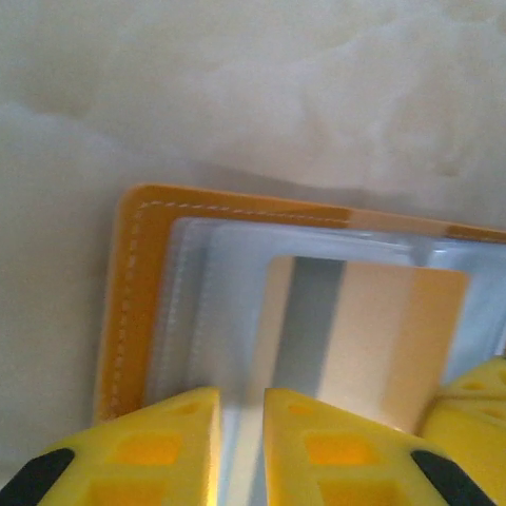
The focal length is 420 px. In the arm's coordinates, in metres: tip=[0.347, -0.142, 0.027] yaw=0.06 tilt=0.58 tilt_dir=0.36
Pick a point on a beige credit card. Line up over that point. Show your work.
Beige credit card: pixel (362, 337)
Spot straight below the gripper: (235, 400)
Gap right in the picture: about 0.040 m
Gap up in the picture: about 0.006 m
Picture right, in the arm's axes = (cos(yaw), sin(yaw)) = (cos(0.06), sin(0.06)) = (0.998, 0.060)
Picture up, in the arm's axes = (-sin(yaw), cos(yaw)) = (-0.060, 0.998)
Move = gap right * picture right + gap up * picture up = 0.040 * (0.998, 0.060) + 0.006 * (-0.060, 0.998) = (0.040, 0.008) m
Goal = tip + move = (0.347, -0.142) + (0.040, 0.008) = (0.387, -0.134) m
Length of the move = sqrt(0.040^2 + 0.008^2) = 0.041 m
Lined up before the move (within 0.02 m)? 0.041 >= 0.02, so no
